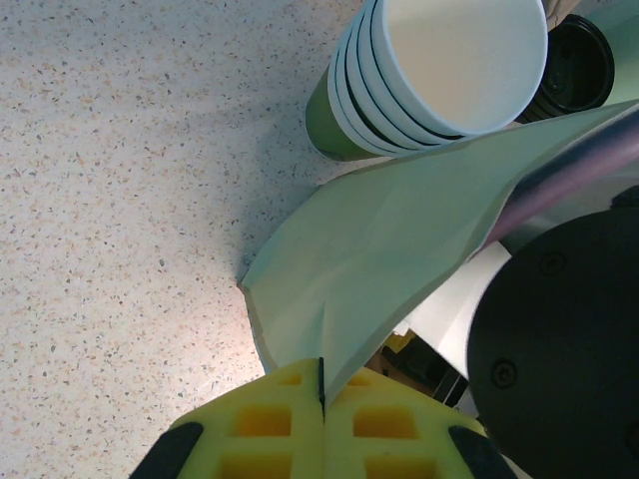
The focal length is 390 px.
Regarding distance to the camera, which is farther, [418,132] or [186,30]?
[186,30]

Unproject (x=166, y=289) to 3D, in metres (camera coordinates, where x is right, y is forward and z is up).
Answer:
(-0.118, 0.298, -0.039)

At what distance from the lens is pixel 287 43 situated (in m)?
0.32

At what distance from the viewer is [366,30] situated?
6.80 inches

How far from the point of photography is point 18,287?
0.27 meters

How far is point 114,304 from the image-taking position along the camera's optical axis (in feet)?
0.94

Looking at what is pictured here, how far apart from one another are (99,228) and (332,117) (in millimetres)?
187

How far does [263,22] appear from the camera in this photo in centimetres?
31.3

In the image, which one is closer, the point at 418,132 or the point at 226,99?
the point at 418,132

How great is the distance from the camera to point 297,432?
0.06 metres

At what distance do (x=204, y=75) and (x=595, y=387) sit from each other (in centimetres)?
31.1

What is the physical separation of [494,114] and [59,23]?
29.5cm

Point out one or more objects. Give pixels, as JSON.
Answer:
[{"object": "bag", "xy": [399, 250]}]

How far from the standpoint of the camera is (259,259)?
296 millimetres

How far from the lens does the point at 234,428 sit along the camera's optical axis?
6.5cm

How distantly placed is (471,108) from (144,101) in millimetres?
234

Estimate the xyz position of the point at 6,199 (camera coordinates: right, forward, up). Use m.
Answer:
(-0.215, 0.265, 0.027)

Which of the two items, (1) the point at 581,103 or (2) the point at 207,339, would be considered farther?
(1) the point at 581,103
